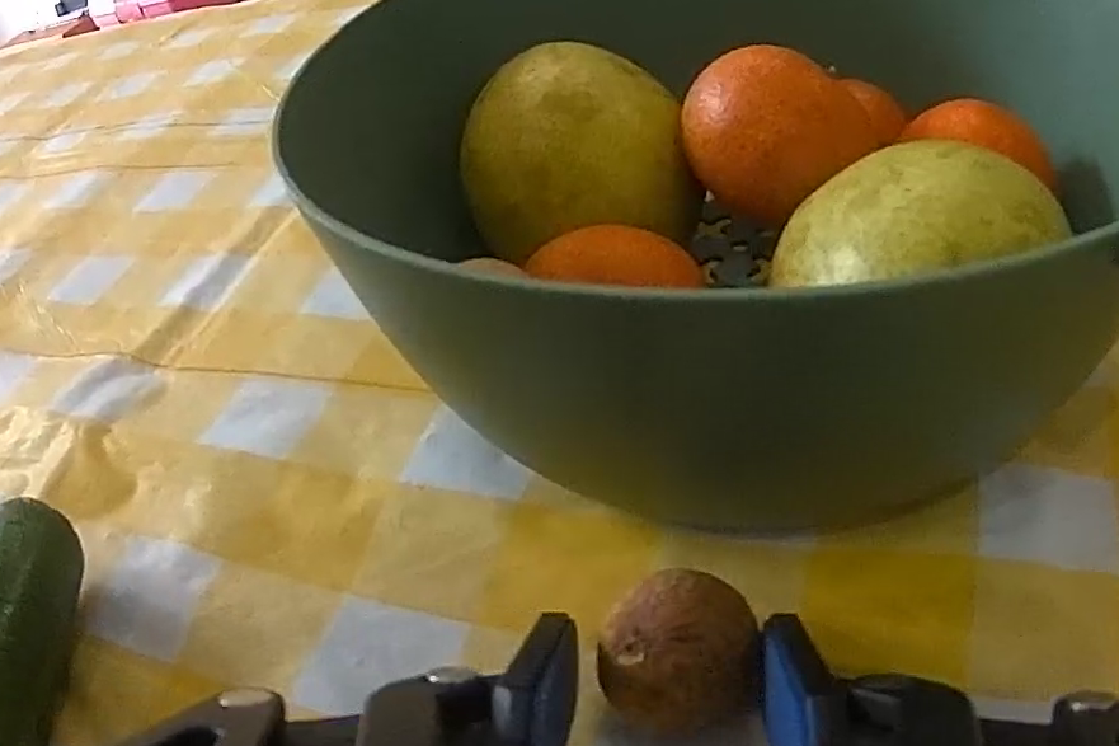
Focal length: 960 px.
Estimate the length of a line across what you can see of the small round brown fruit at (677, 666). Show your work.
True span ≈ 2.7 cm
Opposite edges: (677, 568), (677, 736)
Span in pixels = 736 − 568 = 168 px
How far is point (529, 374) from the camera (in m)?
0.141
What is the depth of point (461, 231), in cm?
23.2
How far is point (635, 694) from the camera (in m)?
0.140
